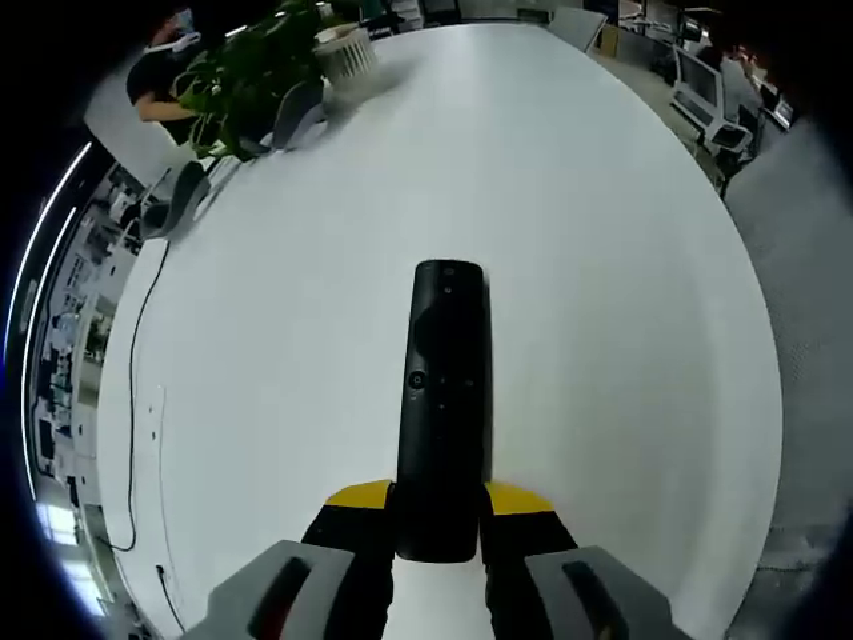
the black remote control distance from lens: 101mm
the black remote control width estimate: 36mm
